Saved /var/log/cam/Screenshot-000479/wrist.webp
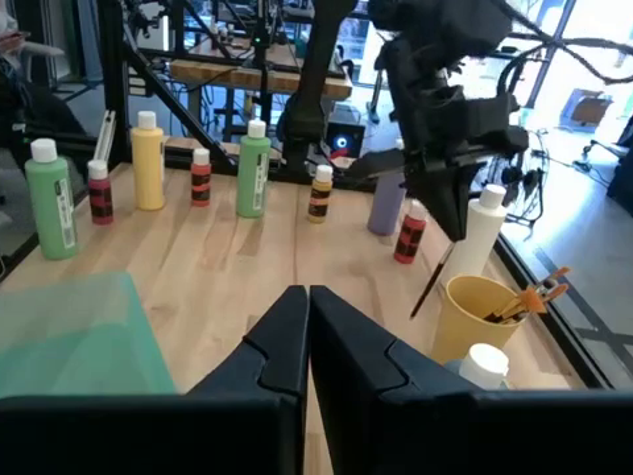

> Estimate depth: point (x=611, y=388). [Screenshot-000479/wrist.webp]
51.1 centimeters.
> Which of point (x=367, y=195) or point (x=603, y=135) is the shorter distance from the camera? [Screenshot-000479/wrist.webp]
Point (x=367, y=195).
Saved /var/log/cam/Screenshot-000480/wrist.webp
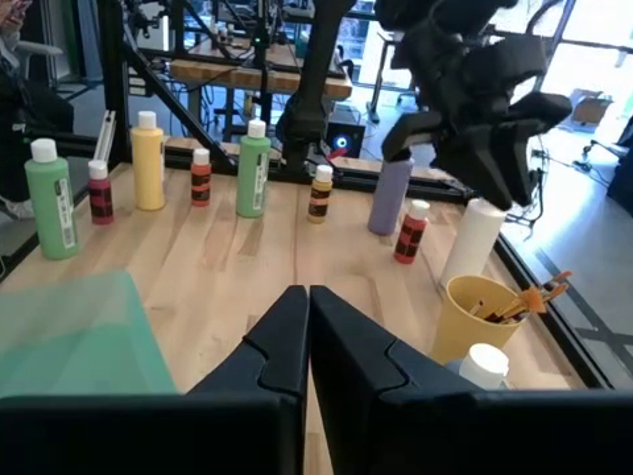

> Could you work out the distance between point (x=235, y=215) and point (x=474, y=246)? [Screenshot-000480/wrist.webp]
38.4 centimeters.
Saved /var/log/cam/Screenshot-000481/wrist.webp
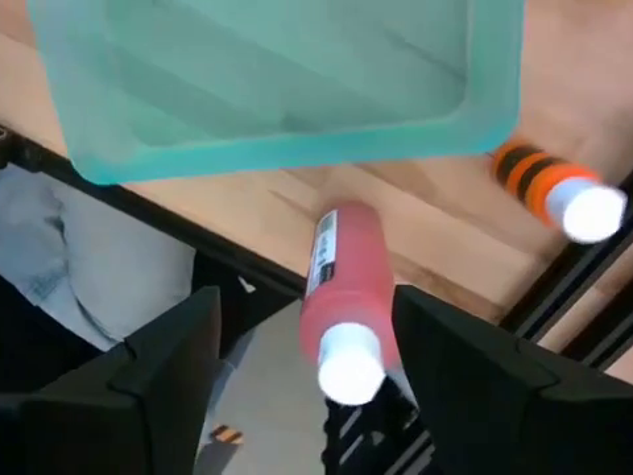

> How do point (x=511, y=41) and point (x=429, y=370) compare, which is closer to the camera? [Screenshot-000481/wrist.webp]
Point (x=429, y=370).
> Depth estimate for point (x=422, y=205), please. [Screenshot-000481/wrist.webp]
31.5 centimeters.
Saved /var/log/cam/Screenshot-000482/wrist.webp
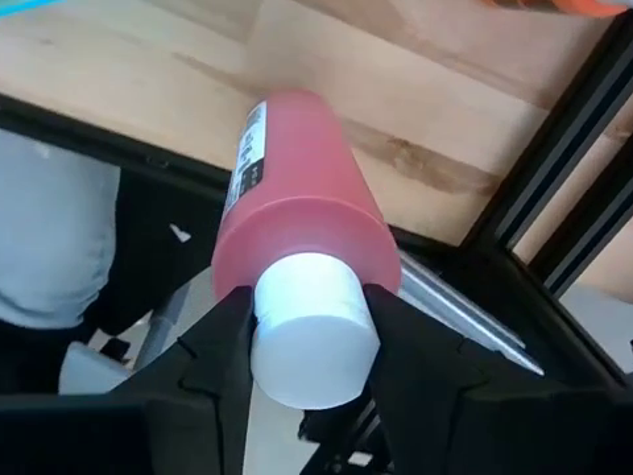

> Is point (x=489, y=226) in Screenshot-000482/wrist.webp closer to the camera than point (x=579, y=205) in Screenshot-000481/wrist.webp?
No.
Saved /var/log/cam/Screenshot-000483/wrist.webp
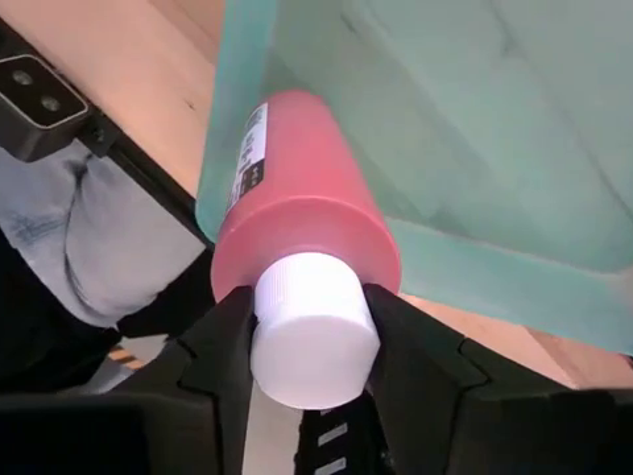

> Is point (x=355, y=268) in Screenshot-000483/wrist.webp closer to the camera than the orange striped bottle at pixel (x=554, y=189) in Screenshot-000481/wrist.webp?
Yes.
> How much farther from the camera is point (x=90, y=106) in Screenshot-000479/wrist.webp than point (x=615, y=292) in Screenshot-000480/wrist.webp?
107.5 centimeters.
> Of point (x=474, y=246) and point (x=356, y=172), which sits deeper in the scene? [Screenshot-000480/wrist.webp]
Point (x=356, y=172).
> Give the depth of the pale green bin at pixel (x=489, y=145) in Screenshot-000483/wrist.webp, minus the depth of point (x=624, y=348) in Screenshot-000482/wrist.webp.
-13.5 centimeters.
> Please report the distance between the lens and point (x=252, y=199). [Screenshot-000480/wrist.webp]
72.6 centimeters.
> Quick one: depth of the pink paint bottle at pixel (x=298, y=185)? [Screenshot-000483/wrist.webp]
10.9 centimeters.
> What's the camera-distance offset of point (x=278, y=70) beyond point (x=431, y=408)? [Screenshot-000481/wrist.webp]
19.4 centimeters.
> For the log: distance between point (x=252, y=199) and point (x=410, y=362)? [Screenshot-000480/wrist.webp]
67.4 centimeters.
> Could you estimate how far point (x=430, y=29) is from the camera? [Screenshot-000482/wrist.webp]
22.5 centimeters.
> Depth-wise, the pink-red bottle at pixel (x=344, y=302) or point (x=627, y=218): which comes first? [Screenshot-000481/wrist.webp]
The pink-red bottle at pixel (x=344, y=302).
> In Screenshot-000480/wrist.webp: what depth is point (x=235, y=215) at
74.2 centimeters.
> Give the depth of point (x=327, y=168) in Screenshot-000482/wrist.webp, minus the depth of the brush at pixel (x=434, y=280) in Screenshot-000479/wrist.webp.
-42.8 centimeters.
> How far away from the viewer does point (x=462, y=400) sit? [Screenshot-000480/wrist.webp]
3.9 centimeters.
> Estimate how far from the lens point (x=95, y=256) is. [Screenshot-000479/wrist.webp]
58.1 centimeters.
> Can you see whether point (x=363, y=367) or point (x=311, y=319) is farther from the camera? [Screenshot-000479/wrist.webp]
Point (x=311, y=319).
